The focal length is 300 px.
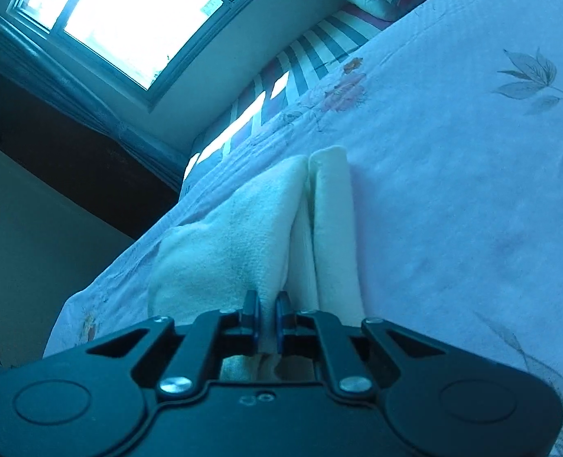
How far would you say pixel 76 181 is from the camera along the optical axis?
6.977 ft

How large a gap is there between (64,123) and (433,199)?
94.64 inches

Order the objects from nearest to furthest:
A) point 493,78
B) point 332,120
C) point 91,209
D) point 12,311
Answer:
point 493,78 < point 332,120 < point 12,311 < point 91,209

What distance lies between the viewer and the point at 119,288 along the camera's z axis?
1.625 feet

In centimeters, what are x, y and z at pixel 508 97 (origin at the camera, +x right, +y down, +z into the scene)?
(14.5, -8.2, 14.0)

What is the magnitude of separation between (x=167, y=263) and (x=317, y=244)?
0.117 m

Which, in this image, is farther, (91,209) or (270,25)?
(91,209)

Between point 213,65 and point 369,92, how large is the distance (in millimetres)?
1708

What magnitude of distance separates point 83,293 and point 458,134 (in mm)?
914

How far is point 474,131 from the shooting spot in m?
0.153

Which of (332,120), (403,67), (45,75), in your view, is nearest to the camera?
(403,67)

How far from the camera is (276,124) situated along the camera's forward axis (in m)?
0.359

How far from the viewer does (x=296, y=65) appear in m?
1.325

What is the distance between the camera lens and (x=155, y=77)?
68.04 inches

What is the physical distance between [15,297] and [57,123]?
1354 mm

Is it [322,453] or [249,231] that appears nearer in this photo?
[322,453]

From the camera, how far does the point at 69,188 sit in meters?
2.178

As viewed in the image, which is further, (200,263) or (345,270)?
(200,263)

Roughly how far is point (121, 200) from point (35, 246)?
87.1 centimetres

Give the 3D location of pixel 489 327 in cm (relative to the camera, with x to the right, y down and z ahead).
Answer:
(8.9, 4.2, 10.3)

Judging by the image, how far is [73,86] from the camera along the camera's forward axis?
1.455 m

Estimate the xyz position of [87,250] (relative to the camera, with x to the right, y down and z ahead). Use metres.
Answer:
(-1.681, 0.190, 2.269)

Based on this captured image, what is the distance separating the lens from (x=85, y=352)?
0.062 m
